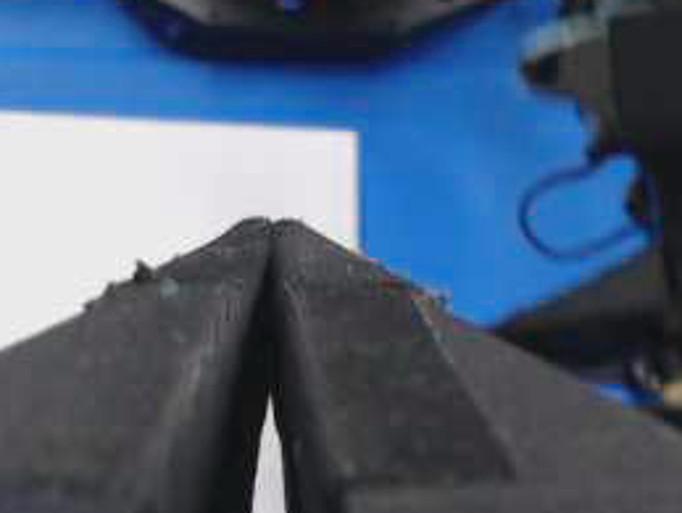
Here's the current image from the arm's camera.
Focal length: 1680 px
I wonder if point <567, 248> is further away from the camera than point <75, 335>. Reply YES or NO.
YES
Point <404, 159> vs point <417, 343>, which is nearer the lens?
point <417, 343>
i need the depth for point <180, 177>
Roughly is fine. Spell it out.
sixty-six centimetres
Tell me the distance from the viewpoint to point <46, 214>. Roughly is fine. Spell it out.
sixty-three centimetres
